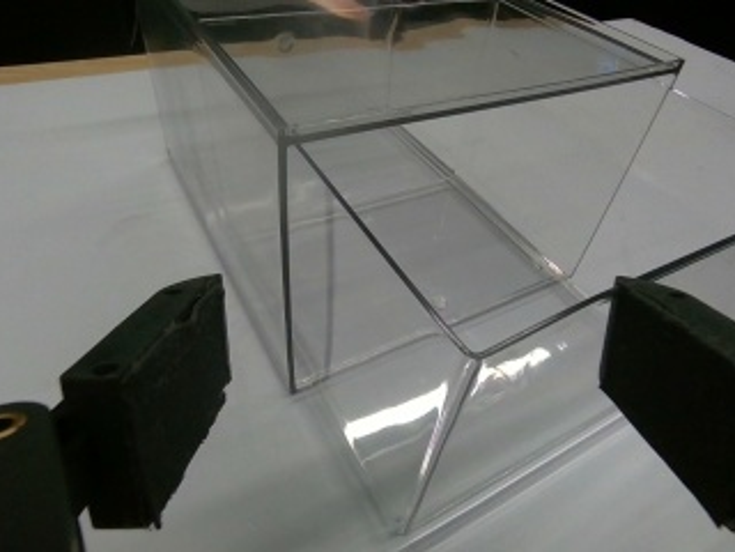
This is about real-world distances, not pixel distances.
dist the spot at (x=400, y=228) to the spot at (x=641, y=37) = 48.0 cm
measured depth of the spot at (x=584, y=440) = 19.0 cm
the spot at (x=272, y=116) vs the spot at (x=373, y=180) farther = the spot at (x=373, y=180)
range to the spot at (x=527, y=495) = 17.6 cm
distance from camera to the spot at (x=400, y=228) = 27.3 cm
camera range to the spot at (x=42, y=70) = 37.2 cm
